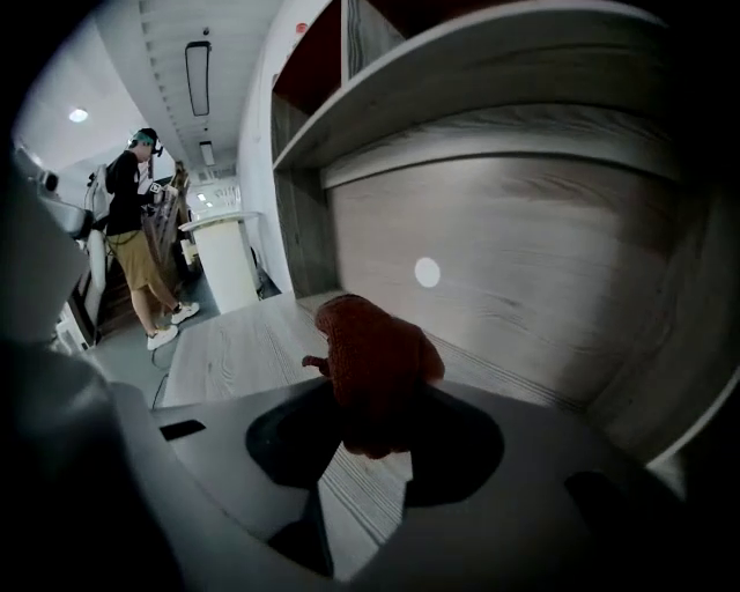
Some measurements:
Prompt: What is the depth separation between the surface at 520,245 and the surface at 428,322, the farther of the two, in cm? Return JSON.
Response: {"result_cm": 14.3}

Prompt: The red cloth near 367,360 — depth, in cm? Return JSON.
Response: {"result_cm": 7.7}

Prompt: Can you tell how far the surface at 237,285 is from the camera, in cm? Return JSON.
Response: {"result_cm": 101.9}

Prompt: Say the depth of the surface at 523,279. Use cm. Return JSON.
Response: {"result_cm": 16.7}

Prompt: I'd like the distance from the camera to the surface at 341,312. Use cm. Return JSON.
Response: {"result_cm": 9.5}

